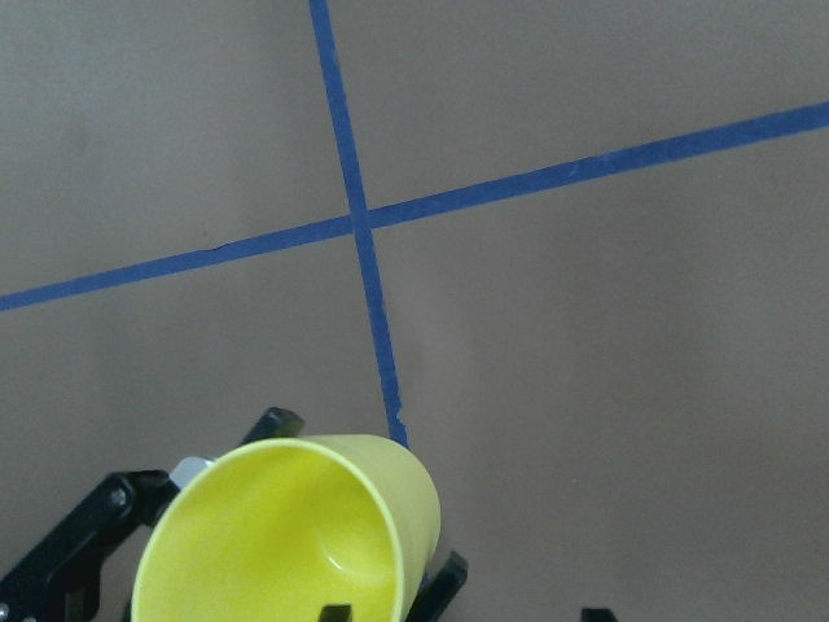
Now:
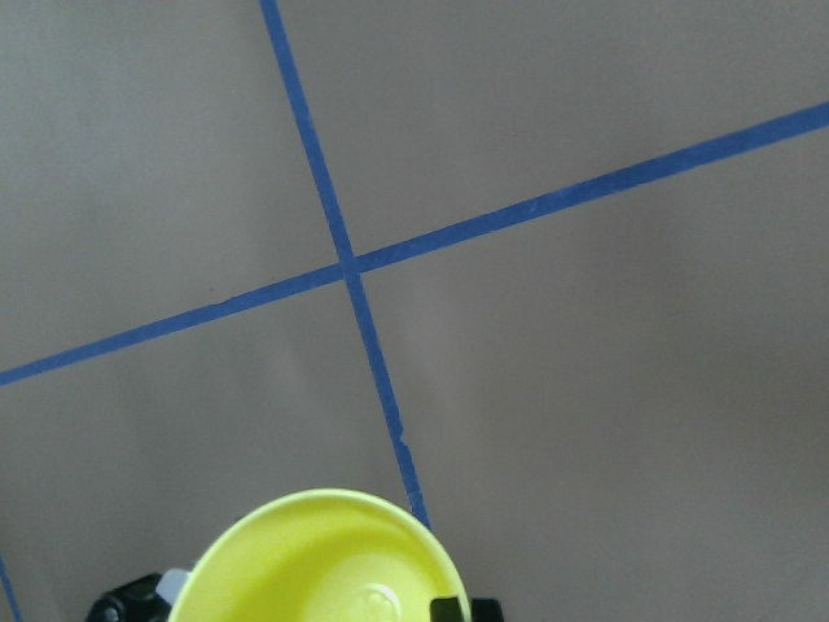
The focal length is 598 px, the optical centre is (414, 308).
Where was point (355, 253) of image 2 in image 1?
[369, 206]
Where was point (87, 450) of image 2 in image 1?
[49, 398]
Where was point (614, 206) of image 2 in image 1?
[663, 177]
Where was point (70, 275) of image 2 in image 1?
[52, 205]
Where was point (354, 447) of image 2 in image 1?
[344, 420]
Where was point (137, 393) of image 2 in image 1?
[111, 340]
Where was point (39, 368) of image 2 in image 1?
[7, 305]
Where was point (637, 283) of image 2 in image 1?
[680, 264]
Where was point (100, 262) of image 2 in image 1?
[86, 194]
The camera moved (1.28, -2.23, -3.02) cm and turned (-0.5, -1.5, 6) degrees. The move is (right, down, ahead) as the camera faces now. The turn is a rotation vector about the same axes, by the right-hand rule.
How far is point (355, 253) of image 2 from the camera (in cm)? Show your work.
In image 1: (369, 206)
Lens distortion: small
With the camera's turn undone = (369, 206) rotated by (0.5, 1.5, -6) degrees = (374, 205)
Disparity in y = 205 - 253 = -48 px
Pixels from centre = 205 - 308 = -103 px
Depth = (focal length * move down - pixels from centre * move ahead) / disparity = (598 * (-2.23) - (-103) * (-3.02)) / (-48) = (-1333.54 - 311.06) / (-48) = -1644.6 / (-48) = 34.3 cm
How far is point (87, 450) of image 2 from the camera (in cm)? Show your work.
In image 1: (49, 398)
Lens distortion: small
With the camera's turn undone = (49, 398) rotated by (0.5, 1.5, -6) degrees = (82, 428)
Disparity in y = 428 - 450 = -22 px
Pixels from centre = 428 - 308 = 120 px
Depth = (focal length * move down - pixels from centre * move ahead) / disparity = (598 * (-2.23) - 120 * (-3.02)) / (-22) = (-1333.54 - (-362.4)) / (-22) = -971.14 / (-22) = 44.1 cm
